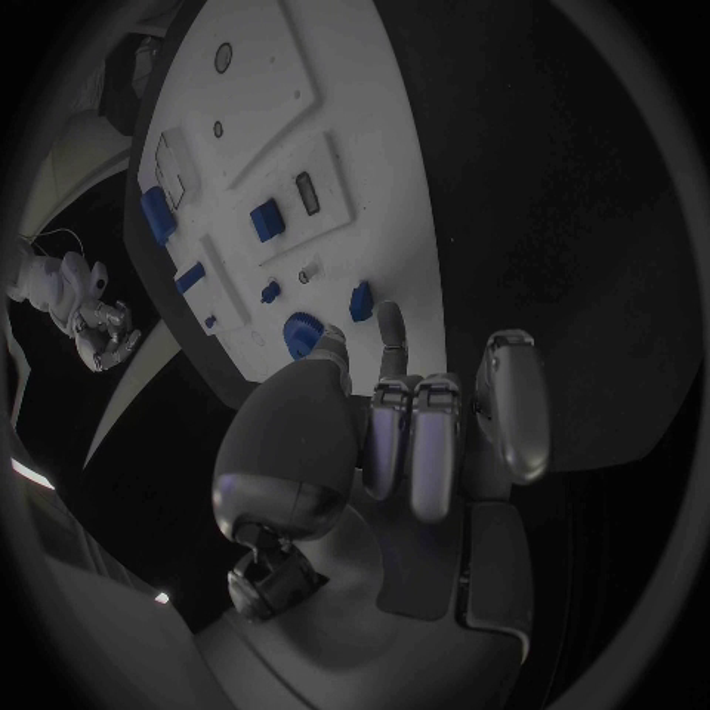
Estimate how far from the lens the spot at pixel 265,194 is.
[a] 0.598 m
[b] 0.357 m
[c] 0.214 m
[d] 0.128 m
Answer:
[d] 0.128 m
How far off is the spot at pixel 450,268 from whoever took this picture?
[a] 0.084 m
[b] 0.129 m
Answer:
[b] 0.129 m
Measure how much further back the spot at pixel 320,281 is relative to the spot at pixel 376,210.
[a] 0.094 m
[b] 0.052 m
[c] 0.171 m
Answer:
[b] 0.052 m
Say how far the spot at pixel 320,281 is from the spot at pixel 450,268.
[a] 0.179 m
[b] 0.040 m
[c] 0.066 m
[d] 0.108 m
Answer:
[d] 0.108 m
Please estimate how far the spot at pixel 416,284 lies from the spot at pixel 265,194.
[a] 0.068 m
[b] 0.130 m
Answer:
[b] 0.130 m
Say how much deeper the spot at pixel 416,284 sits than the spot at pixel 348,170.
[a] 0.032 m
[b] 0.067 m
[c] 0.139 m
Answer:
[a] 0.032 m
depth of the spot at pixel 232,159
[a] 0.073 m
[b] 0.114 m
Answer:
[b] 0.114 m
Work out how far the spot at pixel 376,210 is from the spot at pixel 232,159.
[a] 0.126 m
[b] 0.233 m
Answer:
[a] 0.126 m
